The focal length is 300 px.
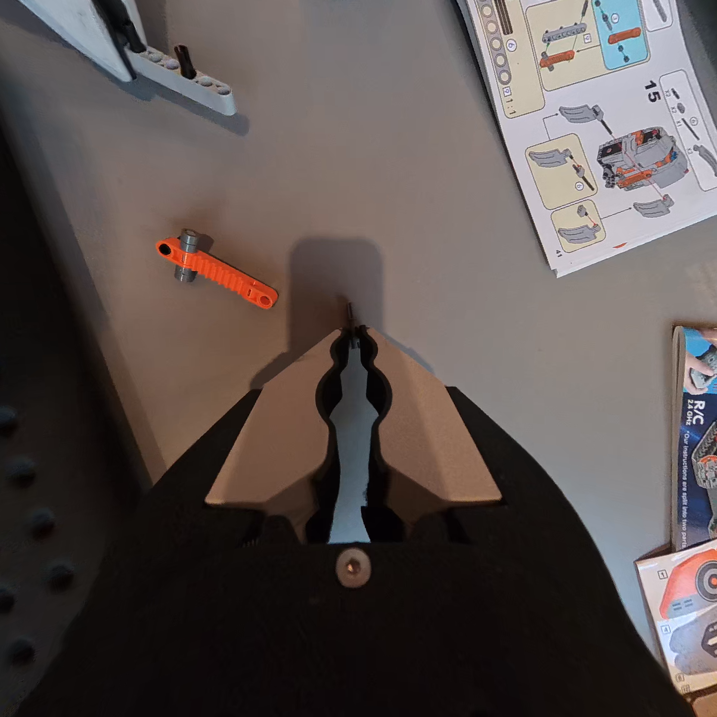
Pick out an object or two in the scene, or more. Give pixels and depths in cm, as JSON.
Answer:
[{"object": "open instruction booklet", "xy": [605, 128], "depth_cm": 16.9}, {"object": "grey bush", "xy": [190, 239], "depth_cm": 13.3}, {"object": "small black pin", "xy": [350, 312], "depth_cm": 15.3}]

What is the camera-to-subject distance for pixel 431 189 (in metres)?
0.161

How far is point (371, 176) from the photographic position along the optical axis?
15.9cm

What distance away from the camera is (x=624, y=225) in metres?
0.168

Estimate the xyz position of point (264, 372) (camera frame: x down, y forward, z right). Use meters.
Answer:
(0.007, 0.151, -0.047)

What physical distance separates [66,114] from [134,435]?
0.159 m

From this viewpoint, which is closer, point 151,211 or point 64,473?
point 64,473

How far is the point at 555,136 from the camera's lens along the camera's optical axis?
16.6cm

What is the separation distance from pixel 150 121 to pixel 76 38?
34mm

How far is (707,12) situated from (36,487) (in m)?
0.423

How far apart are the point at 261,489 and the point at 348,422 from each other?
0.089 meters

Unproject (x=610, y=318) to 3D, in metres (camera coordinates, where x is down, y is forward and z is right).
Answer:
(-0.022, 0.168, 0.140)

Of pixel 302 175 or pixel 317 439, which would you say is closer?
pixel 317 439

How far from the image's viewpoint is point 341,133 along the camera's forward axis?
15.8cm

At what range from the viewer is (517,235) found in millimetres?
165

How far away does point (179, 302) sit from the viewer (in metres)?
0.148

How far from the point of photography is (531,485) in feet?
0.220

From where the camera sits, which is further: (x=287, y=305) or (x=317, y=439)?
(x=287, y=305)
